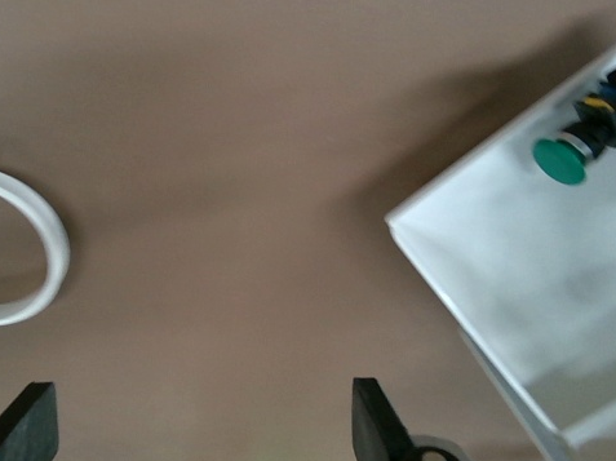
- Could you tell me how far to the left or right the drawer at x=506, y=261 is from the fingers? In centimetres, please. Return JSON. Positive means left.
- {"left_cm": -26.3}
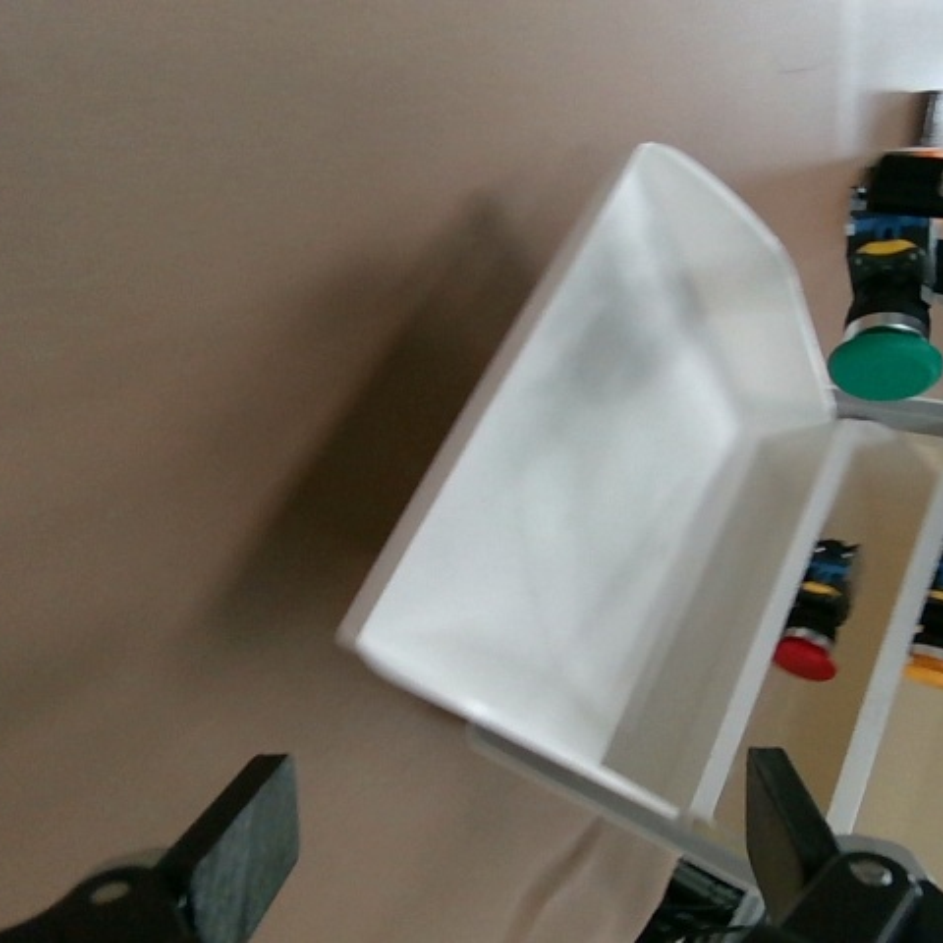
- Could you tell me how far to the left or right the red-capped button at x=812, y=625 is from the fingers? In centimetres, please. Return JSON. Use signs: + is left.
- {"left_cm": -14.2}
